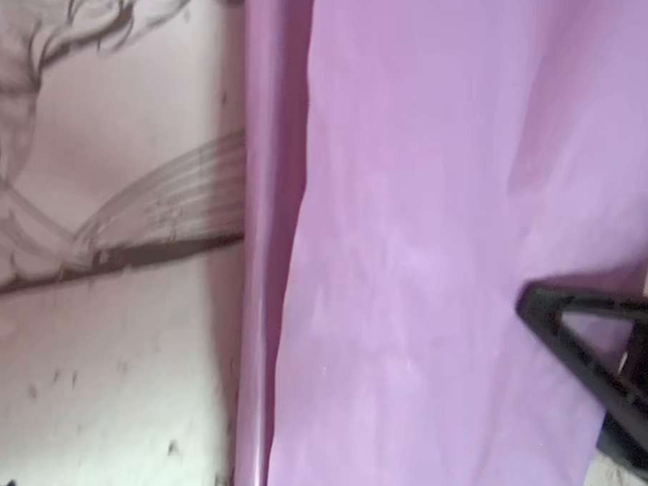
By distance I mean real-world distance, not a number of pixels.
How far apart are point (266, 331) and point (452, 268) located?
7.6 centimetres

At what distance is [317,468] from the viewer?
0.17 meters

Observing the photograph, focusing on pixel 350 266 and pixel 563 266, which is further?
pixel 563 266

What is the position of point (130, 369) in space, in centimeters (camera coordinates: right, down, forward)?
(-5.6, 3.4, 13.0)

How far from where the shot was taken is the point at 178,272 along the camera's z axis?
0.461 feet

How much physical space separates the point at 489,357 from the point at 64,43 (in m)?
0.19

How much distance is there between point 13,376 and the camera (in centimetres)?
11.0

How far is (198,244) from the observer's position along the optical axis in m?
0.14

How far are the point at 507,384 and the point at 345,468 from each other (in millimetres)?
83

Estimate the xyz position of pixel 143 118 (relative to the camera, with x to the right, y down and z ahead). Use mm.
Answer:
(-54, -35, 135)

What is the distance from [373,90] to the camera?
170mm

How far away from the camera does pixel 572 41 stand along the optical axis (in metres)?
0.21

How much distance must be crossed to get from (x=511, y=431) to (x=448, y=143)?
118 mm

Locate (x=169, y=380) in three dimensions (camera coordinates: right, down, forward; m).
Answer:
(-0.047, 0.039, 0.138)

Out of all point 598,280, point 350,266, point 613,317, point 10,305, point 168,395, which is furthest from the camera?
point 598,280

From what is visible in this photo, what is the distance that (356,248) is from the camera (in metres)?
0.17

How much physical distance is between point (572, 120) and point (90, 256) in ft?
0.62

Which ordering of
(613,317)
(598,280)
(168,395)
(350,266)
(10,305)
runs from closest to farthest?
1. (10,305)
2. (168,395)
3. (350,266)
4. (613,317)
5. (598,280)

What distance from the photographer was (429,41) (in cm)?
17.7

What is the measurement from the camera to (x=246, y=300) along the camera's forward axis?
0.15m

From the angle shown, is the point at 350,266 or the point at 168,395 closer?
the point at 168,395

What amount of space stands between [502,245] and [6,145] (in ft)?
0.59

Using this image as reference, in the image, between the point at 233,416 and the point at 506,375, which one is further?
the point at 506,375
